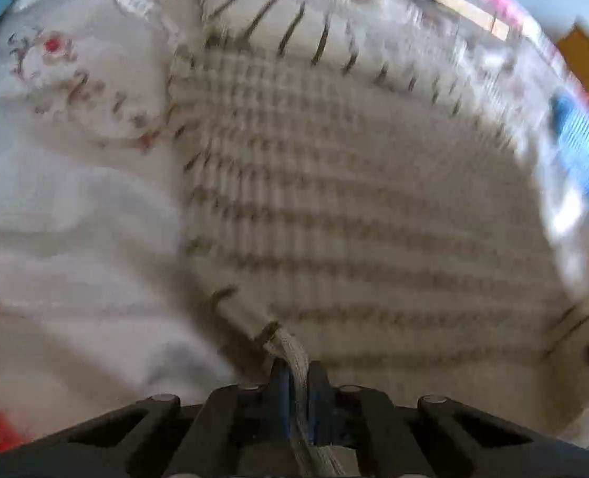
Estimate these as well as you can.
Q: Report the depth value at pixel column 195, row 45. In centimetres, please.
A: 26.4
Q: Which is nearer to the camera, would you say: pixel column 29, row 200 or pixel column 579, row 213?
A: pixel column 29, row 200
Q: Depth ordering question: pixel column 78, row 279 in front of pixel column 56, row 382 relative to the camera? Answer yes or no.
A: no
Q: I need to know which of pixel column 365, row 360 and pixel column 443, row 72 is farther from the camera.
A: pixel column 443, row 72
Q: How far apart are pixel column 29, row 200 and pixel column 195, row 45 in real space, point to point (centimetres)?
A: 16.8
